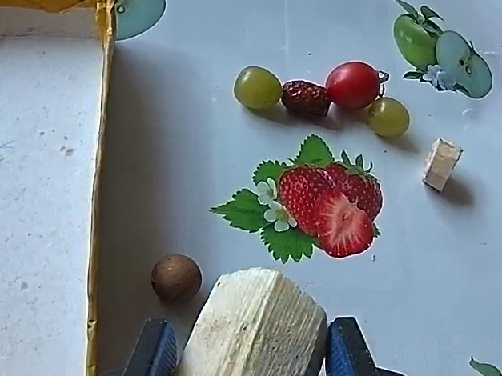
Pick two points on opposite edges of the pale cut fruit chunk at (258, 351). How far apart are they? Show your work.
Physical size ≈ 3.1 cm
Opposite edges: (194, 326), (317, 374)
Apparent size = √((317 - 194)² + (374 - 326)²) = 132 px
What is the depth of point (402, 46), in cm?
32.9
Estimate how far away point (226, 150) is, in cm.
26.1
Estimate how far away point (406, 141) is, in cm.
29.6
